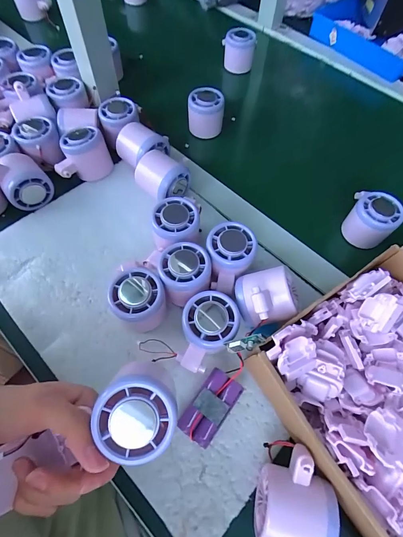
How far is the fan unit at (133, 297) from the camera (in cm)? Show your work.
Edge pixels: (136, 263), (136, 332)
True size ≈ 7.4 cm
Size in the image = 332 - 263 = 69 px
Focal length ≈ 300 px
Distance = focal length × true size / size in the image = 300 × 7.4 / 69 = 32.2 cm
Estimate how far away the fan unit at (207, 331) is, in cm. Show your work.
Edge pixels: (197, 293), (197, 371)
True size ≈ 8.0 cm
Size in the image = 371 - 293 = 78 px
Distance = focal length × true size / size in the image = 300 × 8.0 / 78 = 30.8 cm
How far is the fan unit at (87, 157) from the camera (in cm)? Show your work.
Edge pixels: (54, 166), (113, 166)
True size ≈ 8.2 cm
Size in the image = 113 - 54 = 59 px
Distance = focal length × true size / size in the image = 300 × 8.2 / 59 = 41.7 cm
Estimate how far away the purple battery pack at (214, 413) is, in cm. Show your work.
Edge pixels: (234, 380), (192, 440)
True size ≈ 7.2 cm
Size in the image = √((234 - 192)² + (440 - 380)²) = 73 px
Distance = focal length × true size / size in the image = 300 × 7.2 / 73 = 29.6 cm
